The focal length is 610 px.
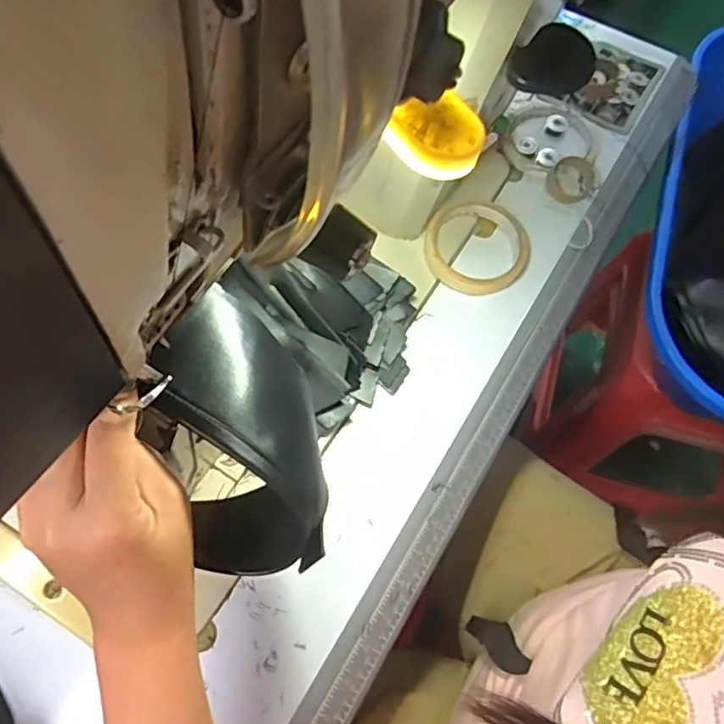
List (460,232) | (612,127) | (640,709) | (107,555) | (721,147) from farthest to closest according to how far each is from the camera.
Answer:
(721,147) > (612,127) > (460,232) > (640,709) > (107,555)

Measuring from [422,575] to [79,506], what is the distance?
284 millimetres

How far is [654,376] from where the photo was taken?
2.525ft

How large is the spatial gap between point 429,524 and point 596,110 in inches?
17.42

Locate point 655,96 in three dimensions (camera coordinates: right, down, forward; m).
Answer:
(0.294, -0.267, 0.630)

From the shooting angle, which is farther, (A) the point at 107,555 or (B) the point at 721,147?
(B) the point at 721,147

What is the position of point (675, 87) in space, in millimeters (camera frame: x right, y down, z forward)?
(315, -277, 633)

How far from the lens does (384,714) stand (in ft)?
1.695

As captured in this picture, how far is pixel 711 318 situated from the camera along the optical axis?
663mm

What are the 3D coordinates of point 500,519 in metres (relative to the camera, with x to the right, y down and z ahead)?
(0.133, 0.152, 0.589)

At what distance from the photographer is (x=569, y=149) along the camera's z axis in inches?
23.09

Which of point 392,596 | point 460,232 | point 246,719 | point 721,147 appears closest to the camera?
point 246,719

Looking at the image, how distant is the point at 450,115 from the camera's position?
0.235m

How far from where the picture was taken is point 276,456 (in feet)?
0.949

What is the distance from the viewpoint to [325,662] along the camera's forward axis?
0.405 metres

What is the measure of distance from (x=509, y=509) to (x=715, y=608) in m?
0.321

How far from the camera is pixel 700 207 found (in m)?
0.722

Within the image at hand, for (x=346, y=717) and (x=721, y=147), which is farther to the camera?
(x=721, y=147)

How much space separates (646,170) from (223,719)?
0.610m

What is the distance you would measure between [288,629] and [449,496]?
0.154 metres

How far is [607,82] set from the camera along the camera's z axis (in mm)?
623

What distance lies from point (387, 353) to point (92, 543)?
0.291m

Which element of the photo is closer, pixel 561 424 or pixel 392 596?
pixel 392 596
